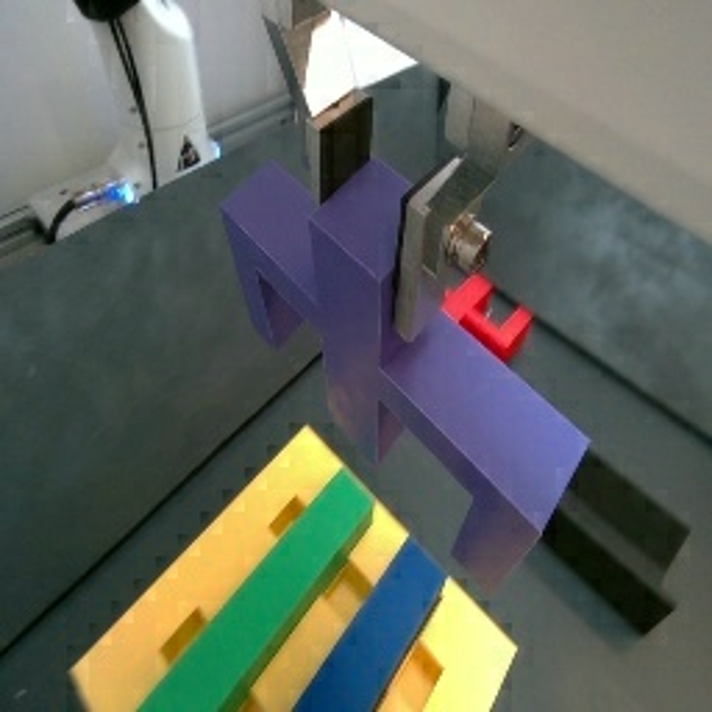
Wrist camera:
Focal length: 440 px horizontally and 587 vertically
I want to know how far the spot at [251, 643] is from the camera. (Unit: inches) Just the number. 11.5
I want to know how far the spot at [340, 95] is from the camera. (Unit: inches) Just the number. 5.1
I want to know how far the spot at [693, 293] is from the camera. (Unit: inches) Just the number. 20.7
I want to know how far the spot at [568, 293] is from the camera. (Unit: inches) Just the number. 23.2
